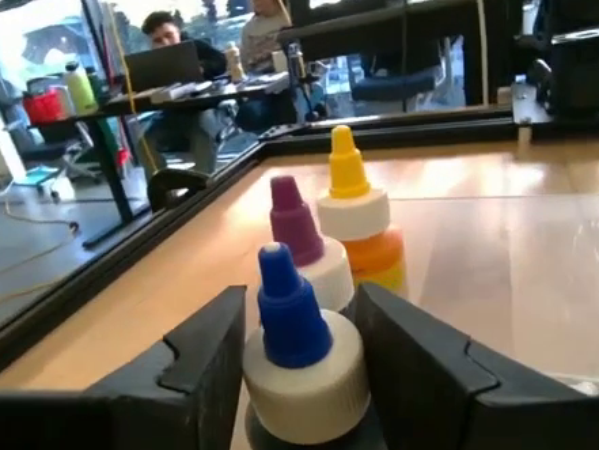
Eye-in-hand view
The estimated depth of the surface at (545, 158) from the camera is 43.3 cm.
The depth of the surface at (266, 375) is 8.6 cm.
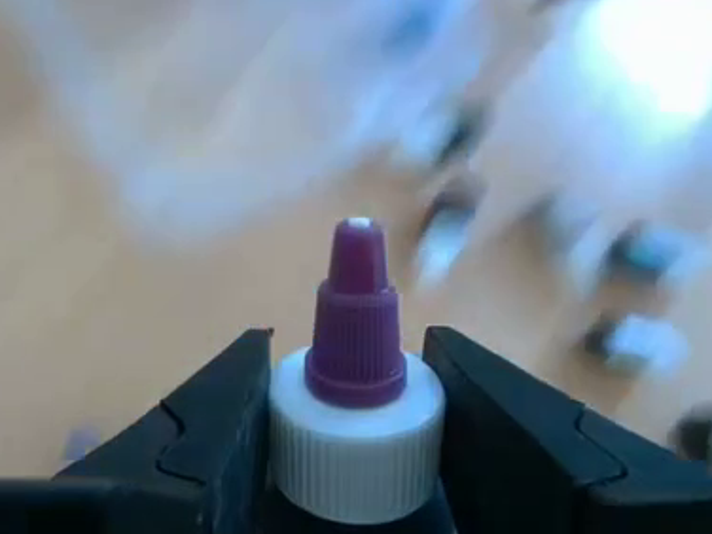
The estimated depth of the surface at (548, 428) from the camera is 7.0 cm.
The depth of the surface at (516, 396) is 7.8 cm.
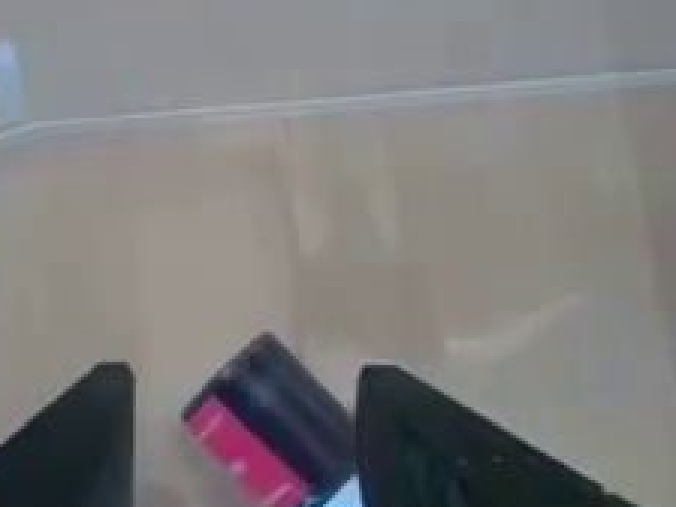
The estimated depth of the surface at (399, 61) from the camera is 19.0 cm.
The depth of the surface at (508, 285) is 18.0 cm.
